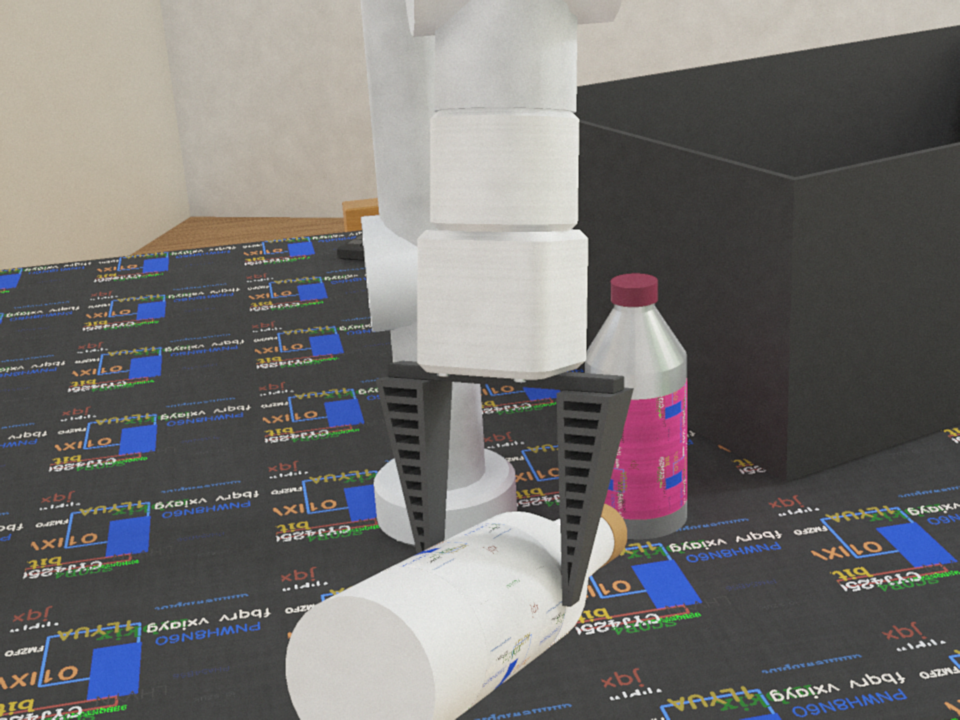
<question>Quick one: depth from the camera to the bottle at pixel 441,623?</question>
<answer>465 millimetres</answer>
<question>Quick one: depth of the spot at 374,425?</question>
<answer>1099 millimetres</answer>
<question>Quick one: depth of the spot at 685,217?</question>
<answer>993 millimetres</answer>
